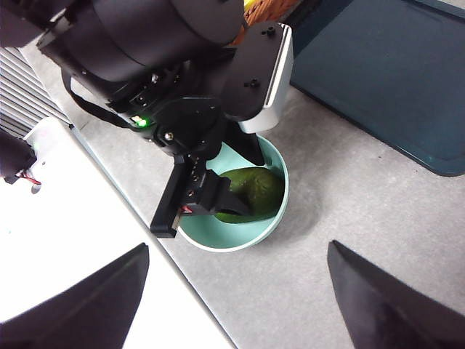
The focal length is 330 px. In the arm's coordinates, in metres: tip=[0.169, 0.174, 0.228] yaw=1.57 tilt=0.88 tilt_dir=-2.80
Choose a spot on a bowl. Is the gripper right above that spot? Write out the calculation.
Bowl: pixel (219, 238)
Where the gripper would land: (321, 297)
Offset right in the picture ≈ -0.089 m
Offset up in the picture ≈ 0.053 m
Picture right, in the arm's axes = (cos(yaw), sin(yaw)) = (cos(1.57), sin(1.57)) = (0.001, 1.000)
Picture up, in the arm's axes = (-sin(yaw), cos(yaw)) = (-1.000, 0.001)
Move = offset right · picture right + offset up · picture up = -0.089 · (0.001, 1.000) + 0.053 · (-1.000, 0.001) = (-0.053, -0.089) m
Target = tip + move = (0.169, 0.174) + (-0.053, -0.089) = (0.116, 0.085) m
Distance to move = √((-0.053)² + (-0.089)²) = 0.104 m
Lined up (within 0.02 m)? 0.104 ≥ 0.02, so no
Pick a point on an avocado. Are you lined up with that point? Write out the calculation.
Avocado: pixel (251, 193)
Where the gripper would land: (321, 297)
Offset right in the picture ≈ -0.046 m
Offset up in the picture ≈ 0.086 m
Picture right, in the arm's axes = (cos(yaw), sin(yaw)) = (cos(1.57), sin(1.57)) = (0.001, 1.000)
Picture up, in the arm's axes = (-sin(yaw), cos(yaw)) = (-1.000, 0.001)
Move = offset right · picture right + offset up · picture up = -0.046 · (0.001, 1.000) + 0.086 · (-1.000, 0.001) = (-0.086, -0.046) m
Target = tip + move = (0.169, 0.174) + (-0.086, -0.046) = (0.083, 0.128) m
Distance to move = √((-0.086)² + (-0.046)²) = 0.098 m
Lined up (within 0.02 m)? 0.098 ≥ 0.02, so no
